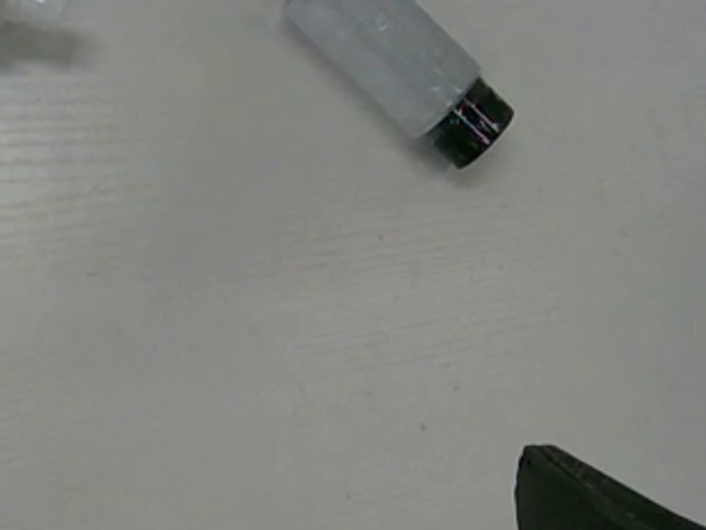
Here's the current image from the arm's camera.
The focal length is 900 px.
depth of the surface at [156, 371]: 12.3 inches
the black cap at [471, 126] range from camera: 13.1 inches
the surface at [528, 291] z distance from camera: 14.3 inches
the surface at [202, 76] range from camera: 13.1 inches
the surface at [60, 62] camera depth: 12.4 inches
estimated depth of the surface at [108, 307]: 12.2 inches
